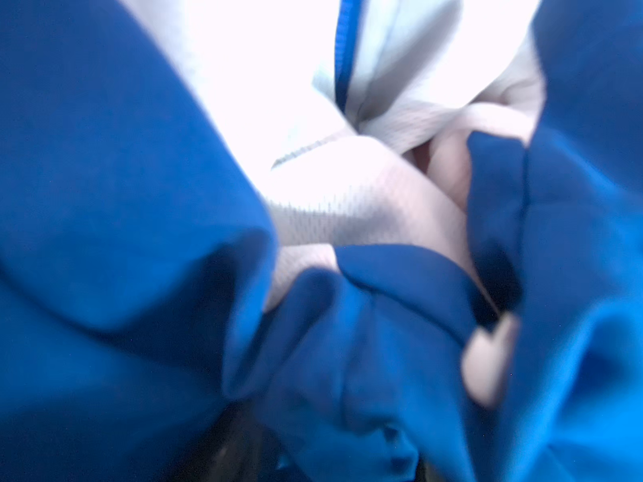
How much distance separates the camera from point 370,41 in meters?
0.079

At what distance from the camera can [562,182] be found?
0.192 feet

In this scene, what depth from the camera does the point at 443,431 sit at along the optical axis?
2.38 inches

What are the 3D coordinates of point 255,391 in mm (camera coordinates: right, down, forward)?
(-17, 37, 71)

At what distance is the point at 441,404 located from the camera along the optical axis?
0.207 feet

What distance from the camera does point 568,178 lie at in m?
0.058

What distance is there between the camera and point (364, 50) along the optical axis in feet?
0.265

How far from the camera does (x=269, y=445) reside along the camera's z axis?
0.073 meters

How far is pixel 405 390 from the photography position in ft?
0.207

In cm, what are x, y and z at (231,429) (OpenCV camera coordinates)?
(-2.3, 4.5, 7.1)

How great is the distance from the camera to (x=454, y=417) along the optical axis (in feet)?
0.204
